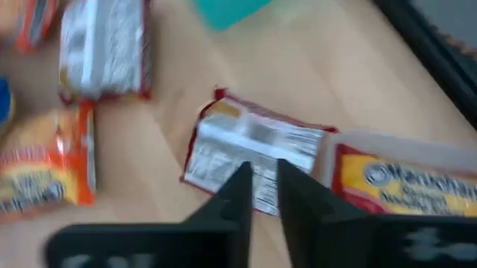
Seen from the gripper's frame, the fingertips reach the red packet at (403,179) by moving 0.143 m to the right, 0.062 m down and 0.099 m forward.
